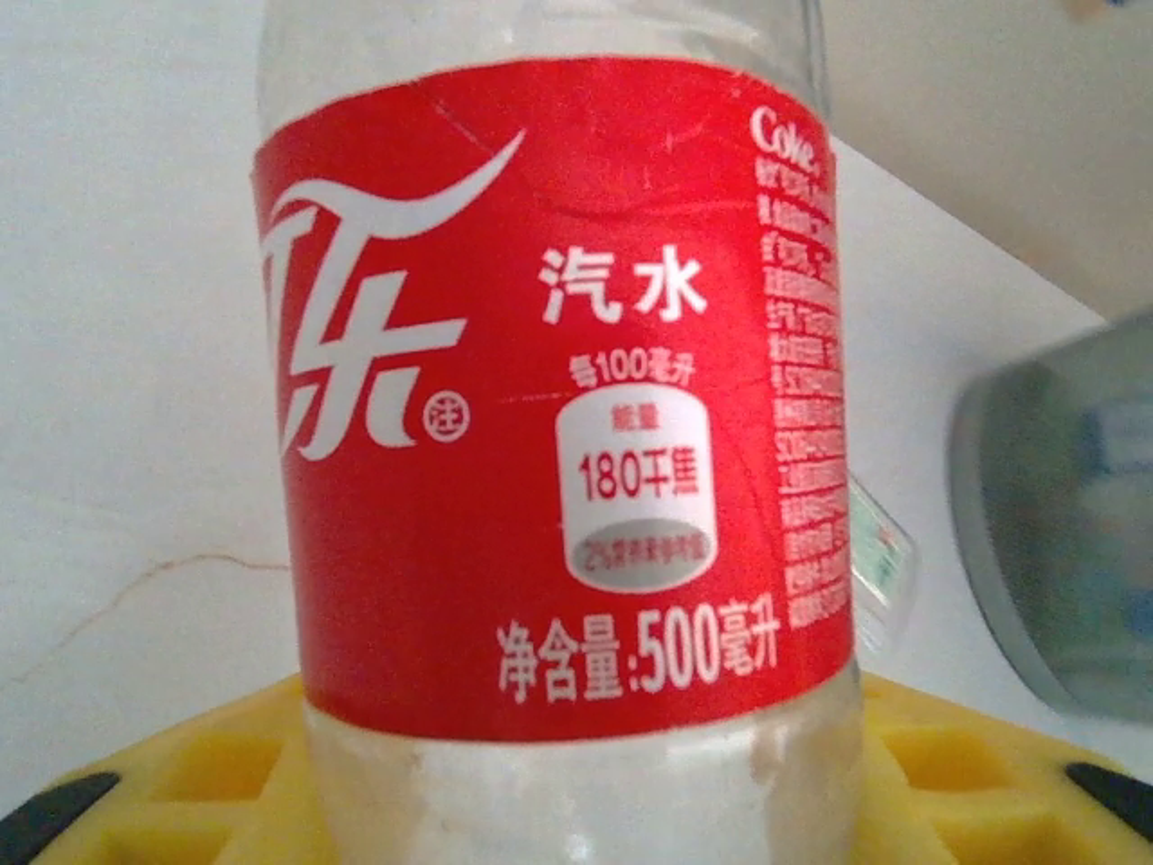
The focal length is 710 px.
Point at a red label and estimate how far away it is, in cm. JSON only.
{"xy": [550, 274], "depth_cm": 4.6}
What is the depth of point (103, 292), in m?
0.181
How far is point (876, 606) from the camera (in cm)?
23.3
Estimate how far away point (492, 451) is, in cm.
4.7
